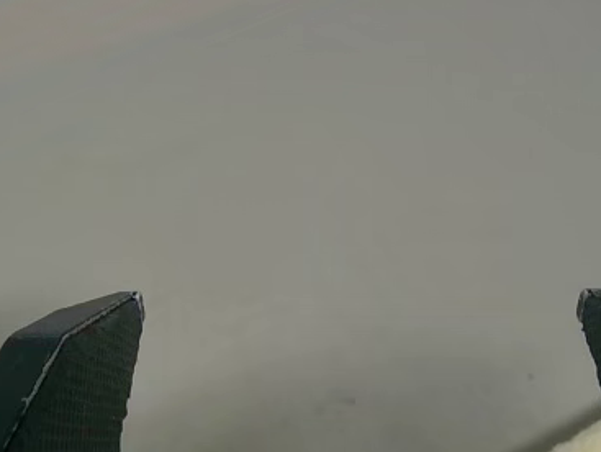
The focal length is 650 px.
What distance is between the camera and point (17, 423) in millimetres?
63

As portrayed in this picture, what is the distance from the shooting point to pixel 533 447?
0.553ft

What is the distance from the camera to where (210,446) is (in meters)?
0.180

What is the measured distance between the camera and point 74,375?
7.7cm

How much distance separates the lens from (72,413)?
7.5cm

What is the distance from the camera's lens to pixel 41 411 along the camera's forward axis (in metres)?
0.067

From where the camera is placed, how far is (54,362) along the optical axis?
0.072 metres
